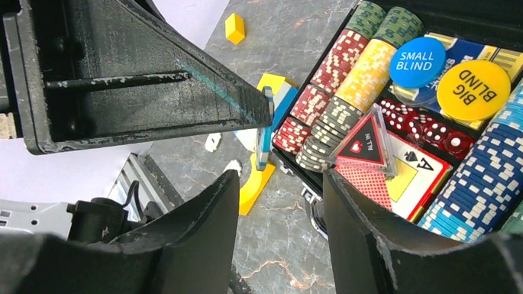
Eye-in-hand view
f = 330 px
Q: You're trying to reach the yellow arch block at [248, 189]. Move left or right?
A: left
